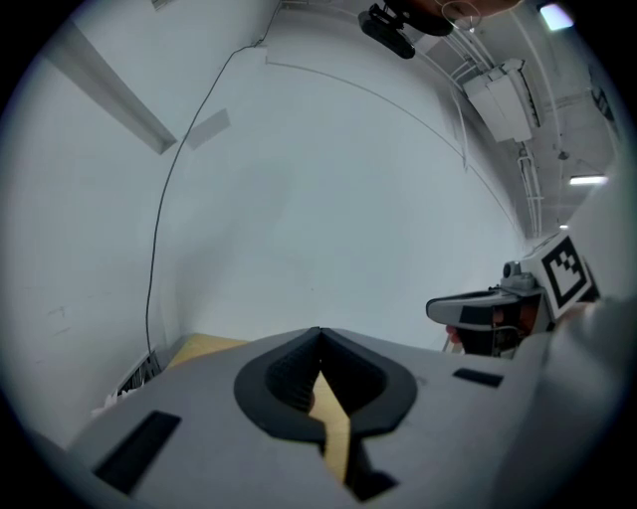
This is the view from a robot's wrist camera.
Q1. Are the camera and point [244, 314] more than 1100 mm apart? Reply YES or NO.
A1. NO

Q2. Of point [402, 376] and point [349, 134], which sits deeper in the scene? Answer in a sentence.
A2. That would be point [349, 134].

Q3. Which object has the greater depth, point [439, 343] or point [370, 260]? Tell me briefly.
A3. Looks like point [439, 343].

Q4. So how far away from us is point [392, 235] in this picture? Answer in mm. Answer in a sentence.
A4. The camera is 750 mm from point [392, 235].

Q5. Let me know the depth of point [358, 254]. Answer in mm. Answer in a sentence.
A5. Point [358, 254] sits about 703 mm away.

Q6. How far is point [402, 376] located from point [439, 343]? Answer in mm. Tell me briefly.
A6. ~1657 mm

